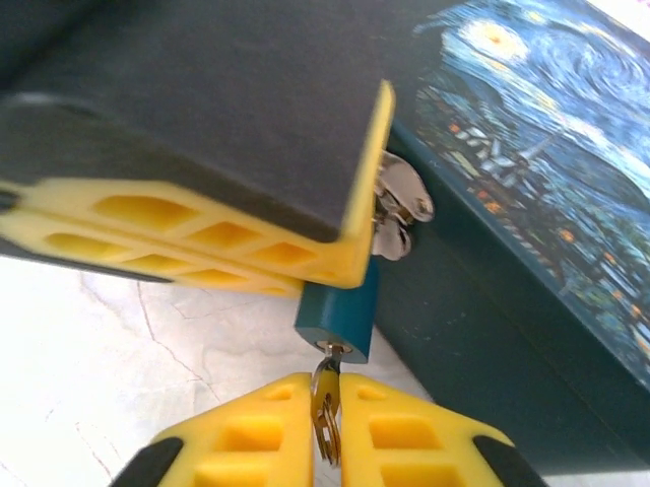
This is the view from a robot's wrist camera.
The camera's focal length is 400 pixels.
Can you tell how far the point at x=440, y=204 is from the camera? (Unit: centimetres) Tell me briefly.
Estimated at 9.4 cm.

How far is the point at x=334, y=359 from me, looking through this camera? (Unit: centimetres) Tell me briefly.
9.0 cm from the camera.

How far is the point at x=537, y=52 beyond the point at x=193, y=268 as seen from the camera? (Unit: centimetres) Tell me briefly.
Roughly 6.3 cm.

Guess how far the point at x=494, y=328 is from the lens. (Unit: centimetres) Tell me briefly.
Depth: 9.9 cm.

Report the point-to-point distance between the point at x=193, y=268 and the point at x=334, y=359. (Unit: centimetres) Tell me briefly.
It comes to 4.1 cm.

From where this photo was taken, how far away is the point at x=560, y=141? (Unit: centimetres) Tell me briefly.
Maybe 10.6 cm.

